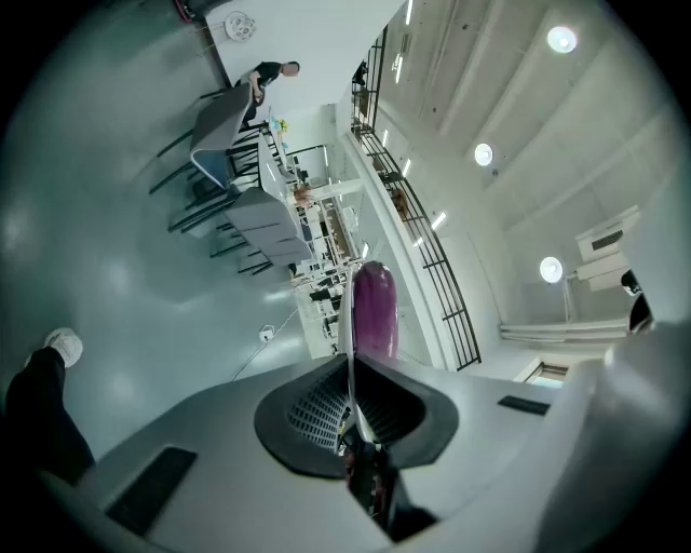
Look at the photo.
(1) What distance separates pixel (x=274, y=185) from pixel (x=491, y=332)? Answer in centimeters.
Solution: approx 568cm
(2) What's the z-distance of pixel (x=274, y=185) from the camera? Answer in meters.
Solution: 1.10m, roughly.
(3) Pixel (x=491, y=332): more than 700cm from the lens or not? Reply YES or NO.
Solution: NO.
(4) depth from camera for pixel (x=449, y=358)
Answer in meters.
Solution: 3.13m.
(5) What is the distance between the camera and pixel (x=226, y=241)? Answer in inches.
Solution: Around 59in.
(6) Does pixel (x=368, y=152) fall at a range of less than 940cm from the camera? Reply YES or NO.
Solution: YES.
